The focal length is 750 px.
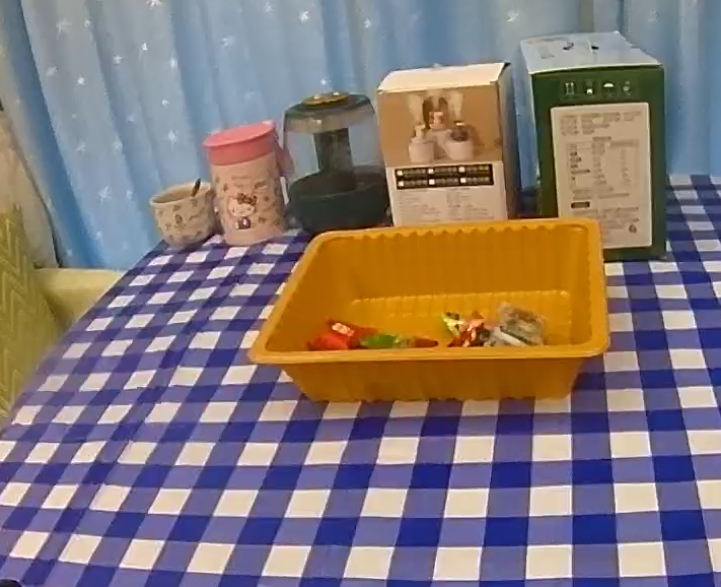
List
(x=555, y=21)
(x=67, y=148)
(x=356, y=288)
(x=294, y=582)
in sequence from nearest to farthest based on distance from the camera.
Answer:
(x=294, y=582), (x=356, y=288), (x=555, y=21), (x=67, y=148)

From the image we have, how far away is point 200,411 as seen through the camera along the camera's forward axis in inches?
25.27

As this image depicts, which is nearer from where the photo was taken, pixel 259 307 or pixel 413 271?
pixel 413 271

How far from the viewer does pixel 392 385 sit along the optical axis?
1.927 feet

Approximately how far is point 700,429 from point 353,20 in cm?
84.2

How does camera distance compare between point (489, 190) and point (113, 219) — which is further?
point (113, 219)

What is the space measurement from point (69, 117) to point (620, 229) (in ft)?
3.899

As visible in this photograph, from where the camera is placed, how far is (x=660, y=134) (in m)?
0.679

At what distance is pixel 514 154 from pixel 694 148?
0.986 feet

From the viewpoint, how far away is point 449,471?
0.515 meters

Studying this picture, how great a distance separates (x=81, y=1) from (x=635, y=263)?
118.5 centimetres

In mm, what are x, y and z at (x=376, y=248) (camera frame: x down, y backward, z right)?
(-43, -730, 15)

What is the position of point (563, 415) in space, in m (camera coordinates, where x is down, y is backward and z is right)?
(0.090, -0.544, 0.150)

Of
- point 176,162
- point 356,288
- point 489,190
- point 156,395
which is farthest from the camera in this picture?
point 176,162

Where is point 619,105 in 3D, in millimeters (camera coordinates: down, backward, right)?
(-183, -675, 235)

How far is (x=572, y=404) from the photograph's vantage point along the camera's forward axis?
0.552 metres

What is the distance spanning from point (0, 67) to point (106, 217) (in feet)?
1.401

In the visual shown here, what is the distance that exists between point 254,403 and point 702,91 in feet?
2.300

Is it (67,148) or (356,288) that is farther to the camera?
(67,148)

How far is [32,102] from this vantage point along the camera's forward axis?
150.8cm

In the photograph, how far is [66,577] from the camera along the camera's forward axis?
0.488 meters

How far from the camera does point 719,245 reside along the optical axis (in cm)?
74.5

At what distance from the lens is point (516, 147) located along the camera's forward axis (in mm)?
858
